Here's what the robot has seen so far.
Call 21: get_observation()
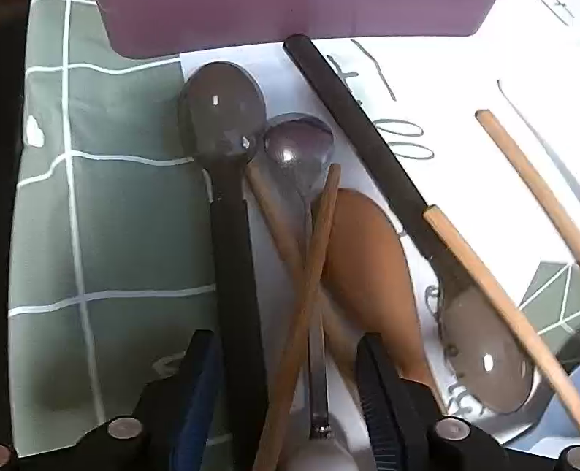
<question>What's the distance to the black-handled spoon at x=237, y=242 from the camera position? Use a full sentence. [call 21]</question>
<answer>The camera sees the black-handled spoon at x=237, y=242 at a depth of 14.4 cm.</answer>
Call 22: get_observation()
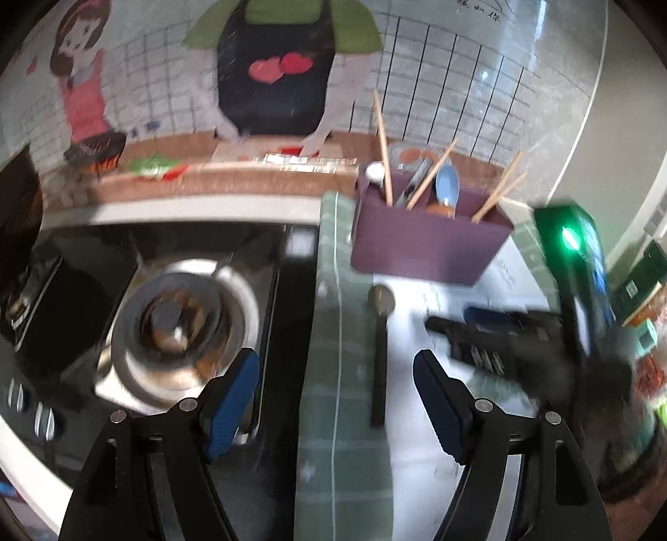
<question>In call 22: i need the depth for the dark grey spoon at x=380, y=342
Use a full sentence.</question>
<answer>From where the picture was taken, the dark grey spoon at x=380, y=342 is about 25.8 cm away.</answer>
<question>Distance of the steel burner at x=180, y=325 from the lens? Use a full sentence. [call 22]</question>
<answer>The steel burner at x=180, y=325 is at a depth of 21.3 cm.</answer>
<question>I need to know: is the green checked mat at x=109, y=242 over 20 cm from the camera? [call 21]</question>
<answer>No</answer>
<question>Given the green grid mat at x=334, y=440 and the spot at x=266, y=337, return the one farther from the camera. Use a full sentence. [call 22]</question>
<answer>Between the green grid mat at x=334, y=440 and the spot at x=266, y=337, the one lying at greater depth is the spot at x=266, y=337.</answer>
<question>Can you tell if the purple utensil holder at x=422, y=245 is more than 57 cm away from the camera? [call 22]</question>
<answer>No</answer>
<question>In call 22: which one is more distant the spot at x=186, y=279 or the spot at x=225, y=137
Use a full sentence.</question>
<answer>Of the two, the spot at x=186, y=279 and the spot at x=225, y=137, the farther is the spot at x=225, y=137.</answer>
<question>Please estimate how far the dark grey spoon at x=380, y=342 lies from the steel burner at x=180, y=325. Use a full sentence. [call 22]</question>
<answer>The segment joining the dark grey spoon at x=380, y=342 and the steel burner at x=180, y=325 has a length of 19.8 cm.</answer>
